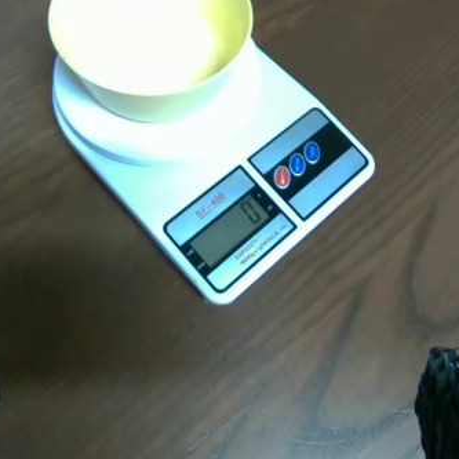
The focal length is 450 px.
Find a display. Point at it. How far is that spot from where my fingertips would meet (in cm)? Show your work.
Where the fingertips would meet: pixel (206, 382), depth ≈ 9.5 cm
Display: pixel (244, 217), depth ≈ 28.2 cm
Forward = object depth - fingertip depth = 28.2 - 9.5 = 18.7 cm
Right of the fingertips ≈ 2.2 cm
Down from the fingertips ≈ -3.8 cm
Straight-line distance = sqrt(forward^2 + right^2 + down^2) = sqrt(18.7^2 + 2.2^2 + (-3.8)^2) = 19.2 cm
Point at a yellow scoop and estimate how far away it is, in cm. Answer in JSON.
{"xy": [149, 31], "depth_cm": 29.7}
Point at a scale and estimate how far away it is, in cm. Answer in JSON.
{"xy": [229, 177], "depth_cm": 28.9}
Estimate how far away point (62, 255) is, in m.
0.286
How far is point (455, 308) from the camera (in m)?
0.284
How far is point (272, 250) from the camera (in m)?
0.278
